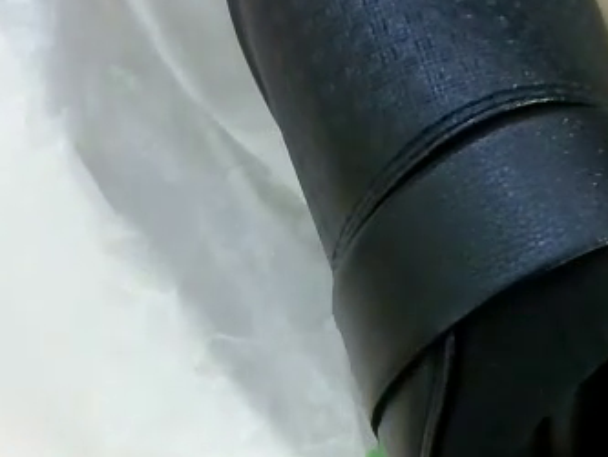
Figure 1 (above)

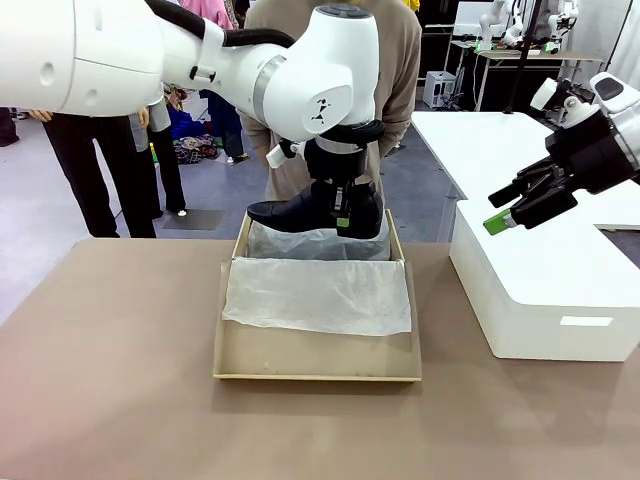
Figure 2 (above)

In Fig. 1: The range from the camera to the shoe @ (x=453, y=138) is ten centimetres.
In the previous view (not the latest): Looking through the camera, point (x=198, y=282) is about twenty-one centimetres away.
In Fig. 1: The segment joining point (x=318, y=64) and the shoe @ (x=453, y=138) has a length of three centimetres.
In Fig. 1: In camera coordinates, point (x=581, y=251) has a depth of nine centimetres.
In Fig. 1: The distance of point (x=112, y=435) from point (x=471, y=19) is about twenty centimetres.
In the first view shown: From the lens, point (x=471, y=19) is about eleven centimetres away.
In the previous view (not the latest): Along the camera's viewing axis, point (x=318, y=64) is twelve centimetres out.
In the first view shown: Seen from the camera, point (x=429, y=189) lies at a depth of ten centimetres.
